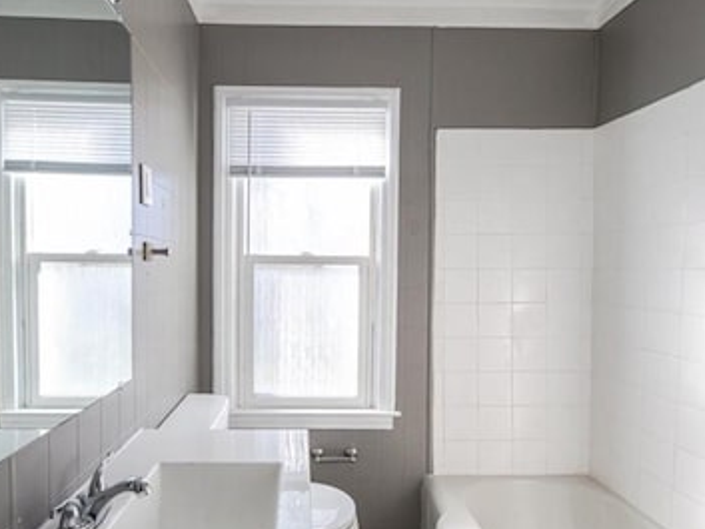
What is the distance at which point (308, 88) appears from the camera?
7.81ft

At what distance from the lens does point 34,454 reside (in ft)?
3.07

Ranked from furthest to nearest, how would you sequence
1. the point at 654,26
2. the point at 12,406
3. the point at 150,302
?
the point at 654,26 > the point at 150,302 > the point at 12,406

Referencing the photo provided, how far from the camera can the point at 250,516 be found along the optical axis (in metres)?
1.23

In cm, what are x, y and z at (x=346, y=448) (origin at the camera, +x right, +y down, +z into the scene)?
(-4, 85, 237)

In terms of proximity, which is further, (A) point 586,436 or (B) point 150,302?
(A) point 586,436

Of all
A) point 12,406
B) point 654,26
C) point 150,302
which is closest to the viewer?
point 12,406

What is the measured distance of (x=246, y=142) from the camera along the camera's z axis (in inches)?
93.6

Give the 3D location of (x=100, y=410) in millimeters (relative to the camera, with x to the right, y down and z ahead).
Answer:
(-636, 368, 1232)

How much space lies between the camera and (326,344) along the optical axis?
96.7 inches

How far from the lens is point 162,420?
177 cm

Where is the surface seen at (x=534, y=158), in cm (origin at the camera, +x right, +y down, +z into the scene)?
(82, -48, 248)

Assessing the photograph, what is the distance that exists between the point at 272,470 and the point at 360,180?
4.87 feet

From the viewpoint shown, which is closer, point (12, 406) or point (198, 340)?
point (12, 406)

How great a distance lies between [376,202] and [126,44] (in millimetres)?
1338

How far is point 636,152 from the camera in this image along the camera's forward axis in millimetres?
2245

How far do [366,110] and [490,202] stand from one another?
0.71 metres

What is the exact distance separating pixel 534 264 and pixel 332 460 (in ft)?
4.24

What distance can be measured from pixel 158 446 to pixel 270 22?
6.18 feet

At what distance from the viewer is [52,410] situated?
993mm

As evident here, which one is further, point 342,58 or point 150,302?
point 342,58

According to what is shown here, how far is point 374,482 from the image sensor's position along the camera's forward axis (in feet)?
7.82

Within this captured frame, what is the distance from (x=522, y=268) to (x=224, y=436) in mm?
1559
